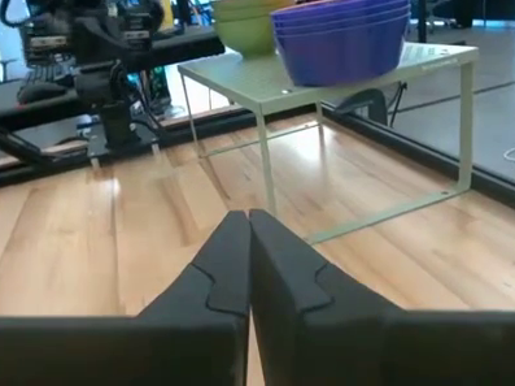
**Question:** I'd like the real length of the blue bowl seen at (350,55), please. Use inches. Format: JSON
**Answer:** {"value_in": 3.8}

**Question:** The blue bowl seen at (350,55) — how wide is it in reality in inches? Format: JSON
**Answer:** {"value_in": 1.7}

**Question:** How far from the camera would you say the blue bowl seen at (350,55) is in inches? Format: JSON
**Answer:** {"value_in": 13.3}

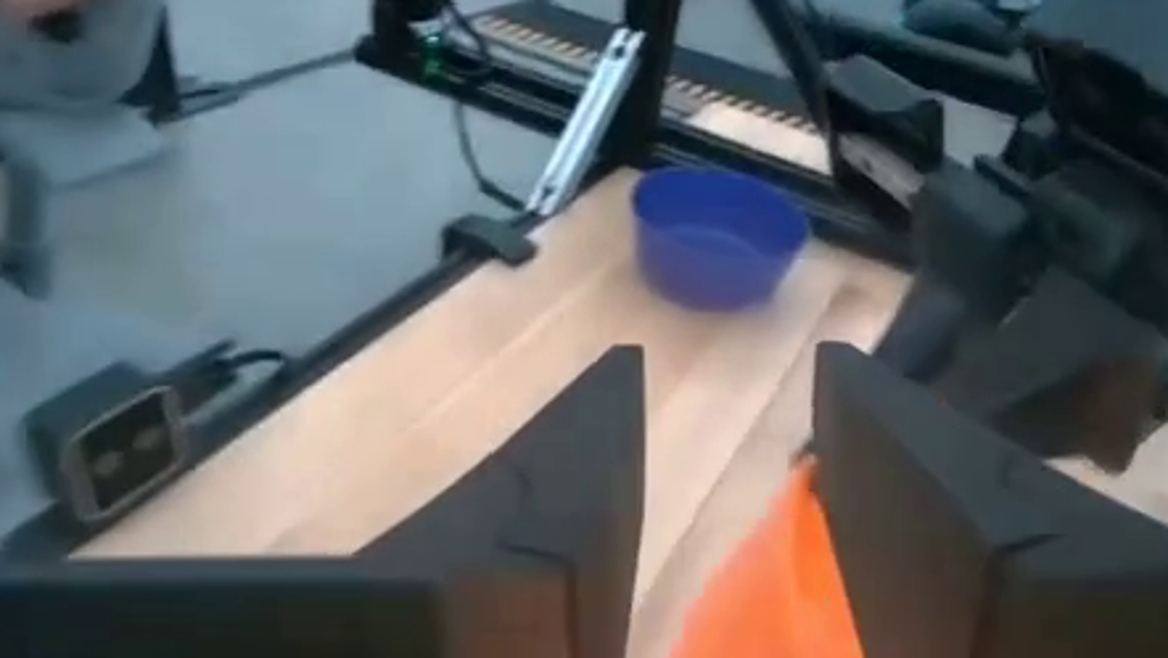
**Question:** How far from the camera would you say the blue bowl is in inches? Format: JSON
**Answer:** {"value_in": 23.7}

